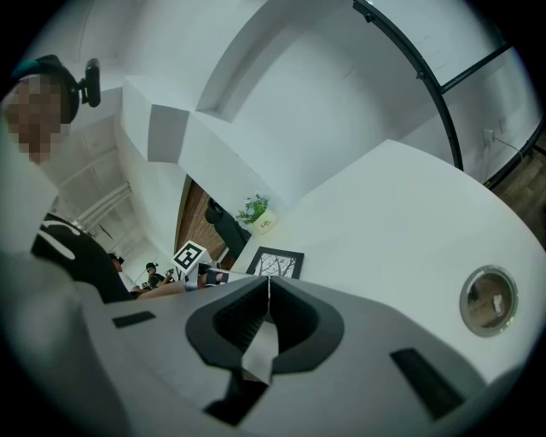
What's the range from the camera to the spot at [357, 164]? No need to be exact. approx. 16 inches
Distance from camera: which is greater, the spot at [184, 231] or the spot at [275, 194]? the spot at [184, 231]
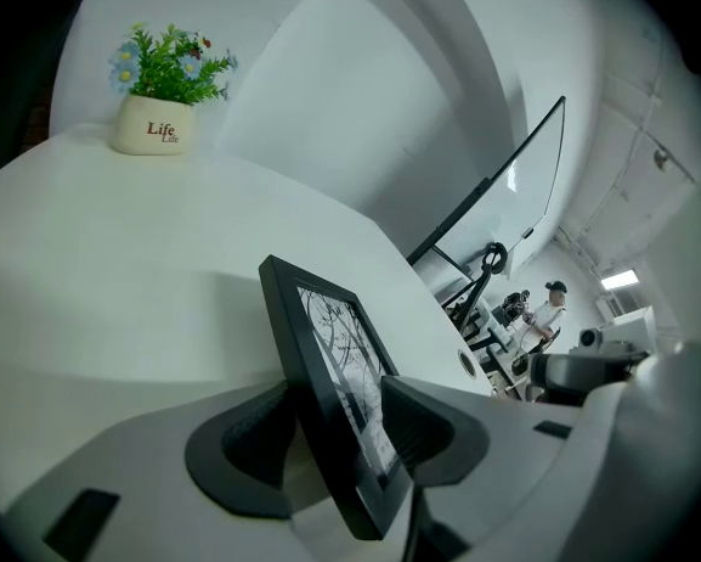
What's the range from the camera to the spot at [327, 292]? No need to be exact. approx. 5 inches
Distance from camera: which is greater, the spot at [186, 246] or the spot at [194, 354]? the spot at [186, 246]
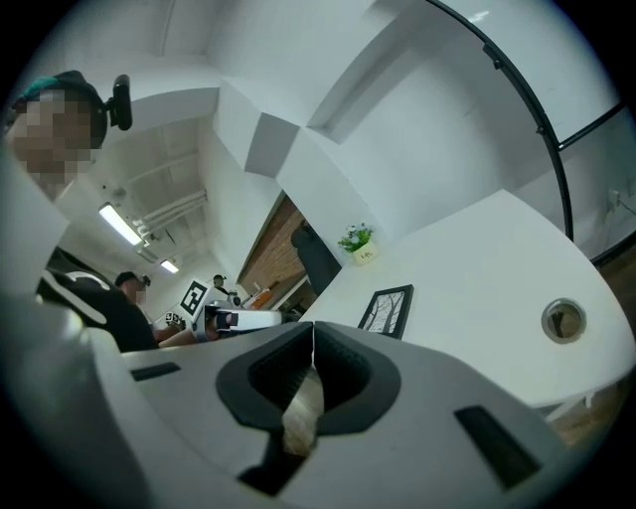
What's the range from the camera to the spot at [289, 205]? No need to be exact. approx. 53 inches
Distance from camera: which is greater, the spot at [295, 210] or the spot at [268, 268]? the spot at [268, 268]
